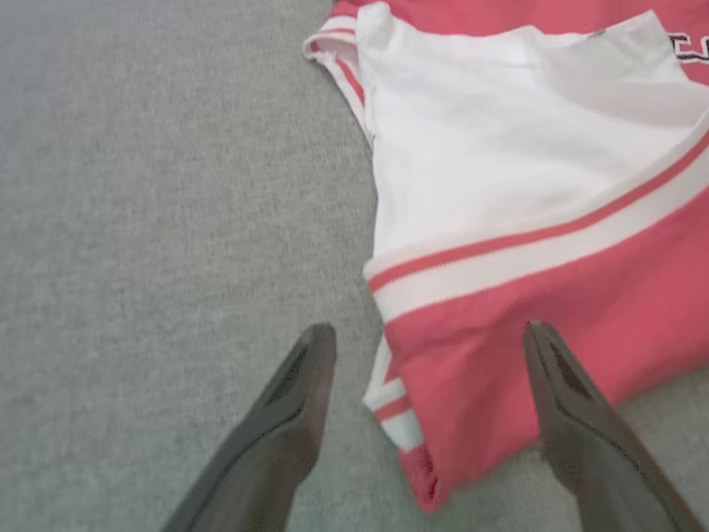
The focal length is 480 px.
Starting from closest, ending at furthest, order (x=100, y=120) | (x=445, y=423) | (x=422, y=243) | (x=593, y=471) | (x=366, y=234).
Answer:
1. (x=593, y=471)
2. (x=445, y=423)
3. (x=422, y=243)
4. (x=366, y=234)
5. (x=100, y=120)

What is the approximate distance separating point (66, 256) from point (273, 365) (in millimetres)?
71

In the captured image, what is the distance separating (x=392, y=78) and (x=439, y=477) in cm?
13.7

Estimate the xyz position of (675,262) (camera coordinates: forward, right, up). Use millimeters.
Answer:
(129, 94, 2)

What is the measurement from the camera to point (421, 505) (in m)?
0.105

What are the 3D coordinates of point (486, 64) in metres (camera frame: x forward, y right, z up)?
(0.179, 0.050, 0.076)

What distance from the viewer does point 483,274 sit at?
0.121 metres

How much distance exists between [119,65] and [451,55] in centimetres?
12.8

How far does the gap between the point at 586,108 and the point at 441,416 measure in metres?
0.125

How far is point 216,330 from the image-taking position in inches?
5.35

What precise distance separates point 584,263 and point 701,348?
4.0 centimetres

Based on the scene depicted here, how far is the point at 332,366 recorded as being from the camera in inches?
3.81

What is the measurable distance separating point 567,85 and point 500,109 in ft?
0.096

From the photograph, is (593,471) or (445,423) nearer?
(593,471)

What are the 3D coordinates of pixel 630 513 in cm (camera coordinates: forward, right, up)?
(5.6, 3.6, -3.3)

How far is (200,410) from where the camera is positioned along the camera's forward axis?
125mm

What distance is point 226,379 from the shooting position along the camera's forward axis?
0.421ft

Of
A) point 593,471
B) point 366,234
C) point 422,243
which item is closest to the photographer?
point 593,471

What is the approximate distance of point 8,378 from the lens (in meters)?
0.132

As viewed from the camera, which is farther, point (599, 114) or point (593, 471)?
point (599, 114)

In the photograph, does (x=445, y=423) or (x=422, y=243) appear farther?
(x=422, y=243)

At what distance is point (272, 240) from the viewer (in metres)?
0.151

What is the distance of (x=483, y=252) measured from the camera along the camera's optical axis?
0.126 metres
